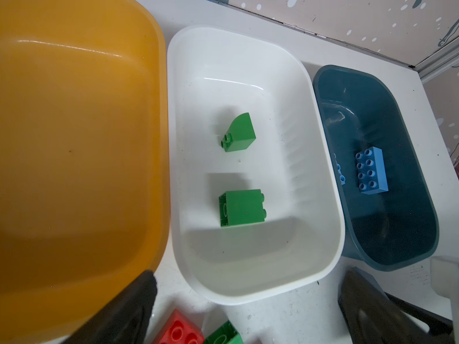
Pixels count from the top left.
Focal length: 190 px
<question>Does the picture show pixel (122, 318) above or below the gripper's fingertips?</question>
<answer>below</answer>
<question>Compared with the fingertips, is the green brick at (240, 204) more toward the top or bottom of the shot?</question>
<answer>top</answer>
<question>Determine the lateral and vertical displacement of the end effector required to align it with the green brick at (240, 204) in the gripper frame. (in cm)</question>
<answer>left by 0.5 centimeters, then down by 2.9 centimeters</answer>
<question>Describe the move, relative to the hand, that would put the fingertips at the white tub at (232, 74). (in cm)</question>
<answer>left by 1.7 centimeters, then up by 7.6 centimeters, then forward by 21.9 centimeters</answer>
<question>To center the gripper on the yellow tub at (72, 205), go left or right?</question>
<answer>left</answer>
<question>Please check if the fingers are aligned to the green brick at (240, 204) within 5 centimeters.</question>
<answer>yes</answer>
